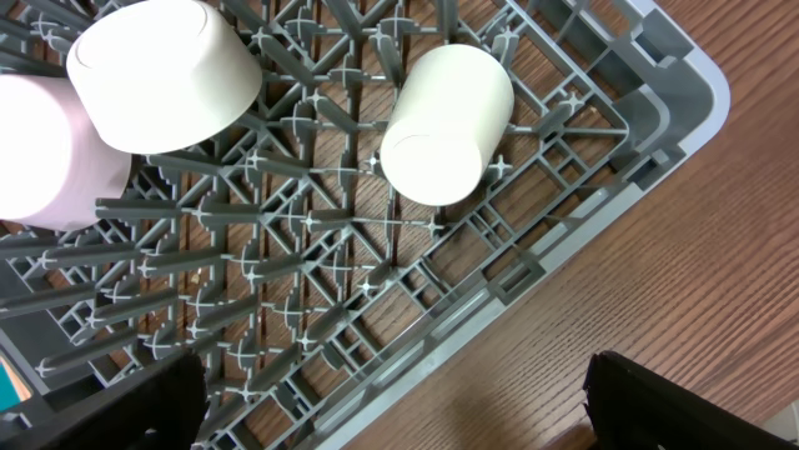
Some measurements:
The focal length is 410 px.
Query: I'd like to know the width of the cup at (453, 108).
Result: 6.0 cm
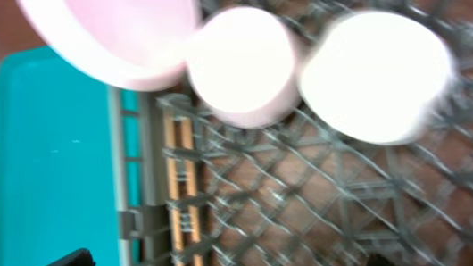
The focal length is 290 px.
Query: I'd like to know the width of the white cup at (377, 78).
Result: 9.9 cm
